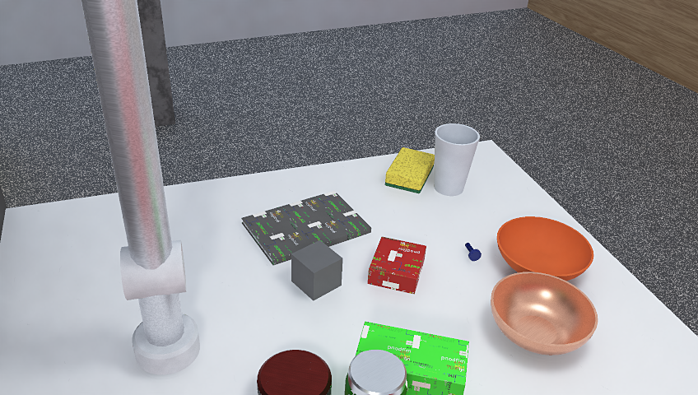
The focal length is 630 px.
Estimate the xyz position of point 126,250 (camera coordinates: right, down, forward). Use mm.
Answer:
(-242, 58, 687)

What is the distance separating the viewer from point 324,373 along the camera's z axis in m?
0.72

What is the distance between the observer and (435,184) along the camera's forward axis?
3.617 feet

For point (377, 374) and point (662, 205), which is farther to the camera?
point (662, 205)

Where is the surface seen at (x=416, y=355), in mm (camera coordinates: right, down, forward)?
(75, 175, 697)

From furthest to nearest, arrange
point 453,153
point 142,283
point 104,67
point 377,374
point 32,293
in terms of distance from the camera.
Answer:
1. point 453,153
2. point 32,293
3. point 142,283
4. point 377,374
5. point 104,67

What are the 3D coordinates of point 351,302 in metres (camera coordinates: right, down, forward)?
(0.003, 0.144, 0.869)

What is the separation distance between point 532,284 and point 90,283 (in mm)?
612

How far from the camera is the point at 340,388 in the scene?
2.456 feet

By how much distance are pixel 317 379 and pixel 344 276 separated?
22.1 centimetres

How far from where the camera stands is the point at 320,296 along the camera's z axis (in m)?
0.88

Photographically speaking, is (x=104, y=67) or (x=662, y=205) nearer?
(x=104, y=67)

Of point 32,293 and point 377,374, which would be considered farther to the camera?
point 32,293

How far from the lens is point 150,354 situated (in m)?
0.73

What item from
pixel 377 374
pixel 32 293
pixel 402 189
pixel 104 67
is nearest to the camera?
pixel 104 67

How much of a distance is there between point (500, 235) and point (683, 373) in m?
0.30

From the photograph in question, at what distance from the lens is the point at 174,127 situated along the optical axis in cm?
273.7

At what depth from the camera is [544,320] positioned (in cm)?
85.2

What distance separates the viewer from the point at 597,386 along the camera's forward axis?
0.77 meters

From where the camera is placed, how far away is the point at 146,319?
0.72 m

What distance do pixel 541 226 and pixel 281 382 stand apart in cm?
49.5

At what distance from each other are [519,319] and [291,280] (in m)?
0.32

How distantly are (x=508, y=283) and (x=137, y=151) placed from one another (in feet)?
1.70
